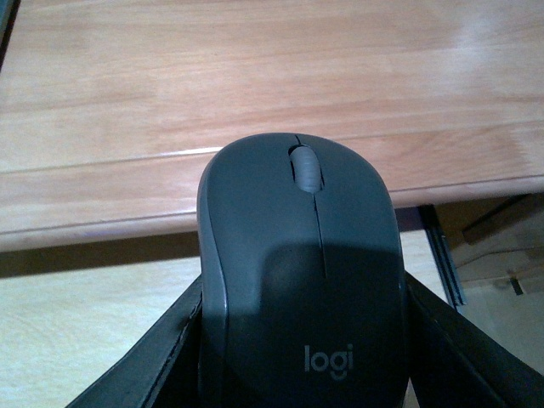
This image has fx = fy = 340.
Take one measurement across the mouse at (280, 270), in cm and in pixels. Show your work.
True span ≈ 5.1 cm
Opposite edges: (202, 271), (403, 270)
Span in the image = sqrt((403 - 202)^2 + (271 - 270)^2) = 201 px
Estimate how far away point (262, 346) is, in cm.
7.2
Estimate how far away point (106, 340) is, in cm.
24.1
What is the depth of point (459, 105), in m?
0.228
